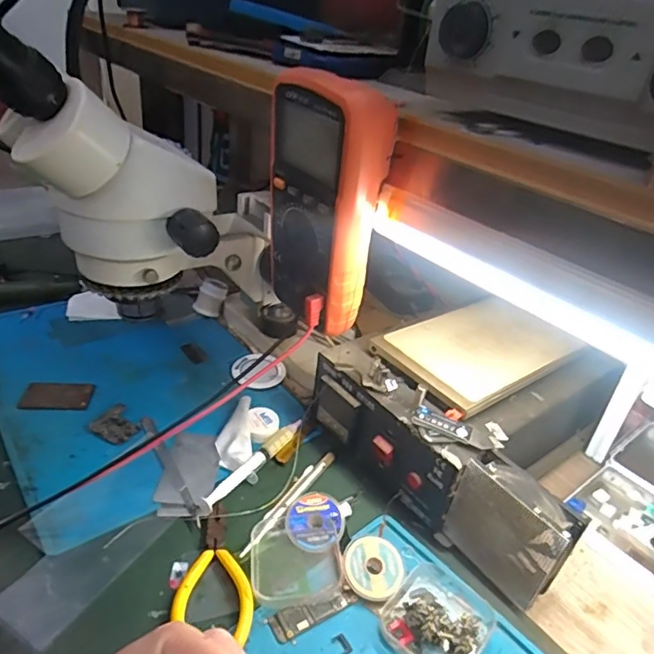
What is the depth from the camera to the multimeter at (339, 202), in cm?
38.5
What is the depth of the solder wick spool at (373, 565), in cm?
37.9
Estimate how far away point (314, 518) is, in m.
0.40
